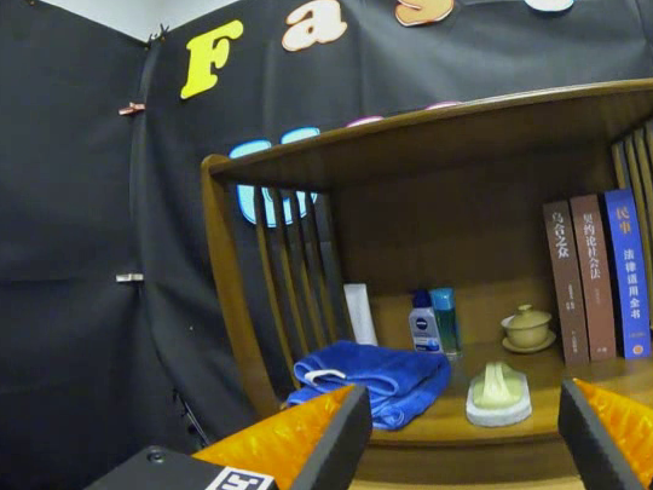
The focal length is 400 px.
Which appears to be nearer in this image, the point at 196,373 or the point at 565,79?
the point at 565,79

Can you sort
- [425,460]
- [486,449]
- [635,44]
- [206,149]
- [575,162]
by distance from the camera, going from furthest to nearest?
[206,149]
[635,44]
[575,162]
[425,460]
[486,449]

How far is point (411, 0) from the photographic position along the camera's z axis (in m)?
1.060

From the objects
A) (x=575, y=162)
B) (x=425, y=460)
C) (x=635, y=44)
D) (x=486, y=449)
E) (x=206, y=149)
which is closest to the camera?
(x=486, y=449)

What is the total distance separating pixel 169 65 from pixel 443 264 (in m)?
1.502

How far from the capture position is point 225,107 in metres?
1.307

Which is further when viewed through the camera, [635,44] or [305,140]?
[635,44]

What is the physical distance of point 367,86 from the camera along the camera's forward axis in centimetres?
110.7

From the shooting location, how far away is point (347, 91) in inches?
44.62

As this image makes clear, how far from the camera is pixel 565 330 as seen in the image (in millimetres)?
453

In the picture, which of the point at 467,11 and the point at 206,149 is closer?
the point at 467,11

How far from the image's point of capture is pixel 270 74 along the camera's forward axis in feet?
4.087

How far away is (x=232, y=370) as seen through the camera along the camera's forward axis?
132.9 centimetres

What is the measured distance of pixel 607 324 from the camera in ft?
1.386

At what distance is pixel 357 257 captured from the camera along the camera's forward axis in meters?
0.764

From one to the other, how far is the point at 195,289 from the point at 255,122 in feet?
2.183

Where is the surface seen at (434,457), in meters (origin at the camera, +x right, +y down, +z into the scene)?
(0.099, 0.280, 0.381)

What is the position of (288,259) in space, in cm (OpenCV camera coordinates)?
(-6.0, 2.5, 61.3)

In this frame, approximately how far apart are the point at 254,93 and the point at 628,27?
1252 millimetres

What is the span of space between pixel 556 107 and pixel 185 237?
1.281 meters

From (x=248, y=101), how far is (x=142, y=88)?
67.3 centimetres

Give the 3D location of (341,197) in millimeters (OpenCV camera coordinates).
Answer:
(28, -105, 775)

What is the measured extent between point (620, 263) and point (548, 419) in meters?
0.246
